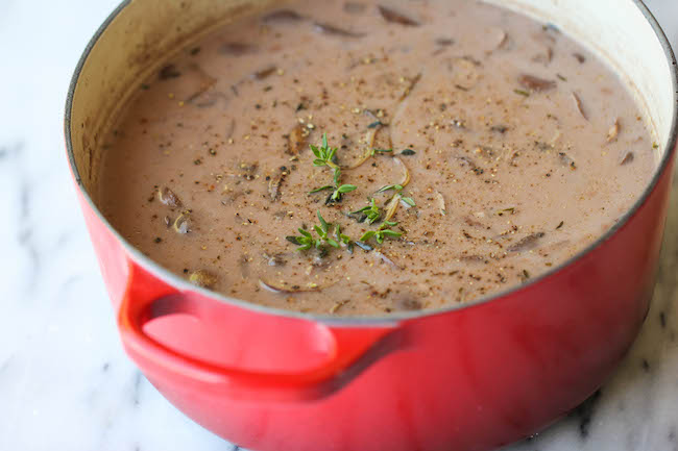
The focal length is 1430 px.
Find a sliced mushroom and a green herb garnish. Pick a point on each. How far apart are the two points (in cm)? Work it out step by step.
Sliced mushroom: at (290, 287), depth ≈ 54.5 cm
Green herb garnish: at (313, 241), depth ≈ 55.8 cm
Difference across the image ≈ 2.0 cm
Depth difference = 55.8 − 54.5 = 1.3 cm
Straight-line distance = √(difference across the image² + depth difference²) = √(2.0² + 1.3²) = 2.4 cm
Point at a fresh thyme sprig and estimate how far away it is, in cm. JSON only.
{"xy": [329, 161], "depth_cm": 59.4}
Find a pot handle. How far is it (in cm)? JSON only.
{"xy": [237, 378], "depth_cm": 47.2}
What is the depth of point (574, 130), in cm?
60.5
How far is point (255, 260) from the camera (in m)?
0.558
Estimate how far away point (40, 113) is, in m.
0.755
